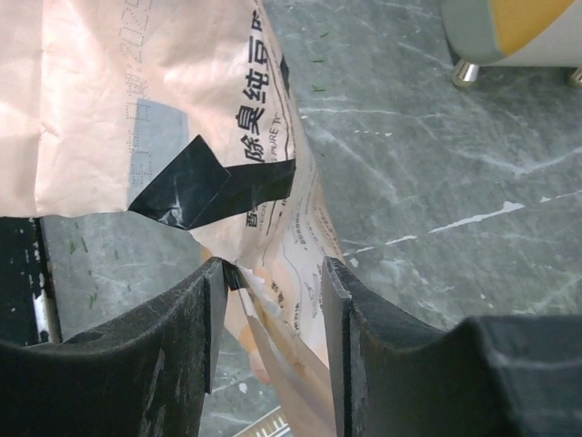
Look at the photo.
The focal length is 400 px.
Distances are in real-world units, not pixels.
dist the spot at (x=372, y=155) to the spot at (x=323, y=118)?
About 59 millimetres.
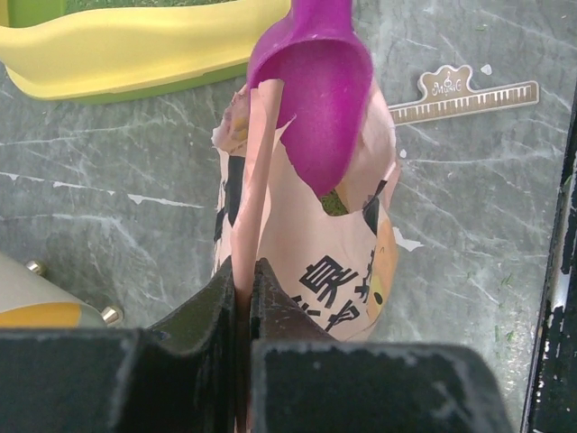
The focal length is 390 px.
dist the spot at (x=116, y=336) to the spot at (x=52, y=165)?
About 533 millimetres.
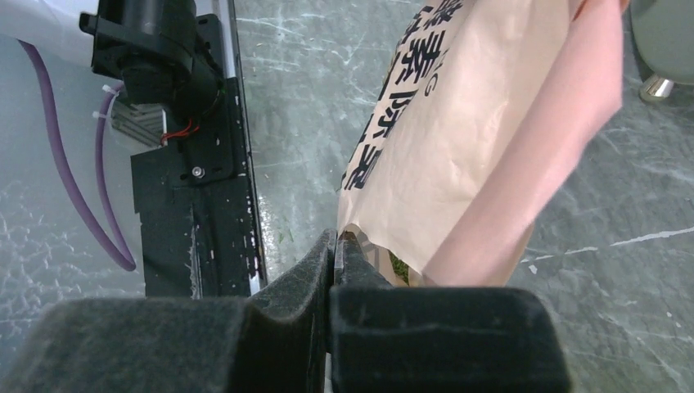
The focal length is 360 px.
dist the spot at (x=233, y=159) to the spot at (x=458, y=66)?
About 306 millimetres.
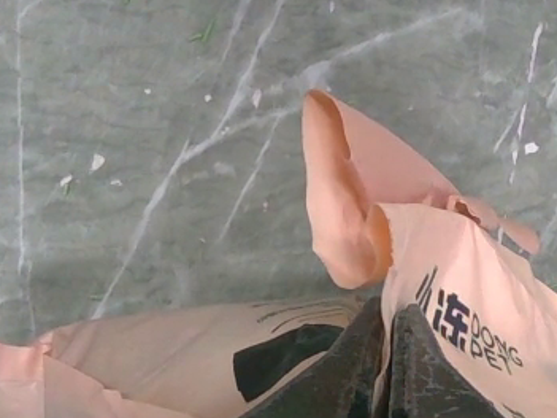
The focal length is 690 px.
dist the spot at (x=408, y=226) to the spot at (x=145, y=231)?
About 151 millimetres.
